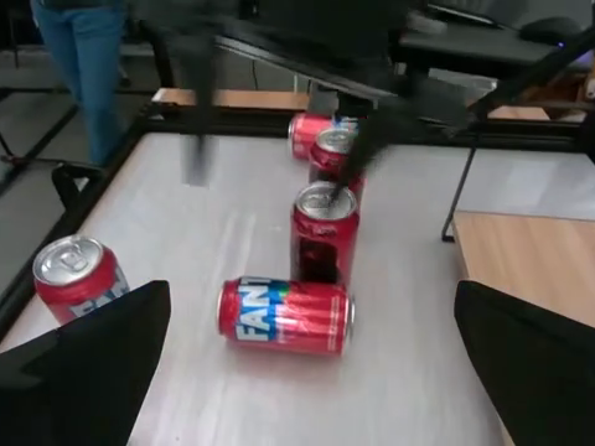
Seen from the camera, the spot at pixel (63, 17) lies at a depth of 142.5 centimeters.
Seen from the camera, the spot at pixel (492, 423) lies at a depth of 34.8 centimeters.
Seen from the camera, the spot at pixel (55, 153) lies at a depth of 207.5 centimeters.
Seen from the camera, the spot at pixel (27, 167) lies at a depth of 197.6 centimeters.
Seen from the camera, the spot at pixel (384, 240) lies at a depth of 50.4 centimeters.
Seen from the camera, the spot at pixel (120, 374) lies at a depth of 7.8 centimeters.
